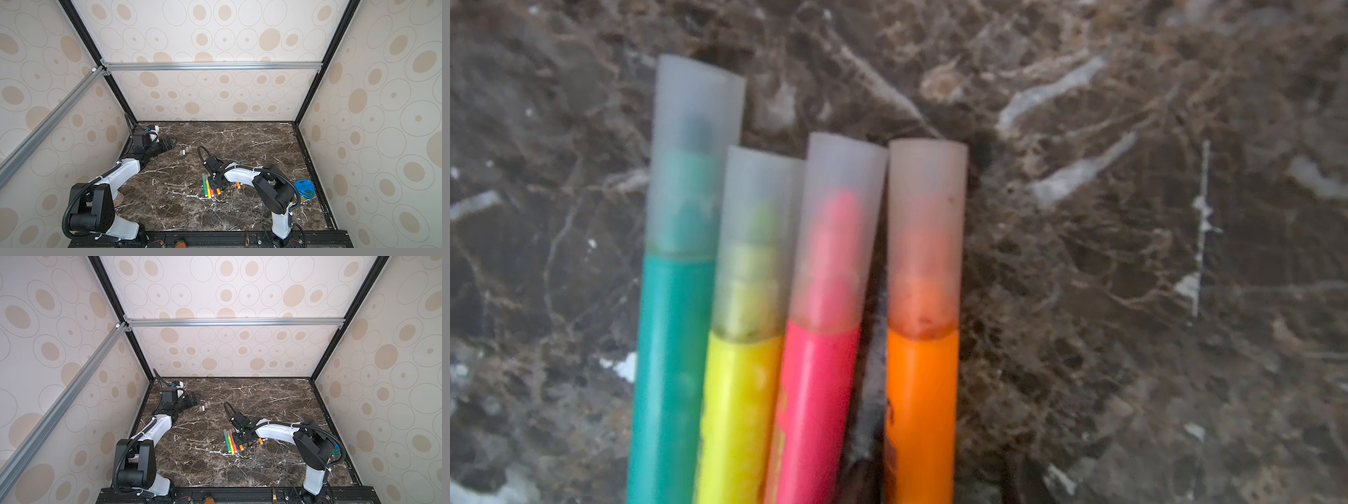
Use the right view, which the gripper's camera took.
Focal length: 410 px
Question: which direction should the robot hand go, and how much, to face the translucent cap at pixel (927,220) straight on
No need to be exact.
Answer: Left by 0 cm and up by 6 cm

